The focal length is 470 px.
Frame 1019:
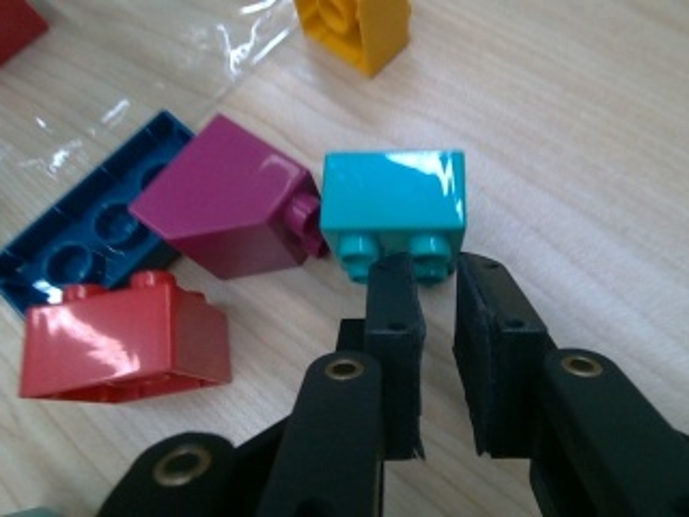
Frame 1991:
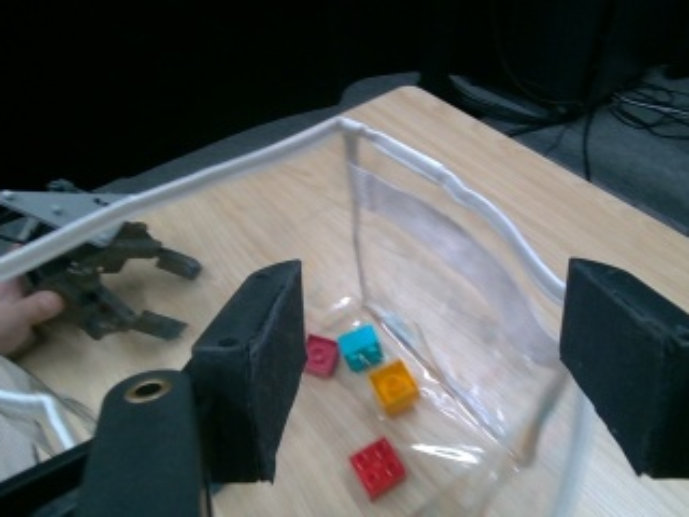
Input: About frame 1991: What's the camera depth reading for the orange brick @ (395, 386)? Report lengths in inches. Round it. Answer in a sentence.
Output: The distance between the camera and the orange brick @ (395, 386) comes out to 15 inches.
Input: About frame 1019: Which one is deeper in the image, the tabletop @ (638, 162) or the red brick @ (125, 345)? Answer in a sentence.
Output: Looking at the red brick @ (125, 345) and the tabletop @ (638, 162), the one further back is the tabletop.
